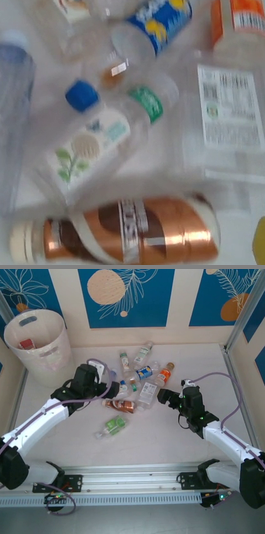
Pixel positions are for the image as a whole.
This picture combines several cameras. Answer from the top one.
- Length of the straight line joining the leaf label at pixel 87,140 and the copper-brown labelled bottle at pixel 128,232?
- 7.8 cm
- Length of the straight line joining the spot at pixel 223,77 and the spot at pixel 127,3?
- 13.0 cm
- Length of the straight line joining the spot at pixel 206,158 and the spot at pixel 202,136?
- 2.0 cm
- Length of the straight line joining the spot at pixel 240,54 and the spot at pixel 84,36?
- 16.3 cm
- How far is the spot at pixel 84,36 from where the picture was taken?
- 31.8 cm
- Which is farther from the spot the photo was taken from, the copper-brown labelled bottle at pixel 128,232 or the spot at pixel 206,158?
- The spot at pixel 206,158
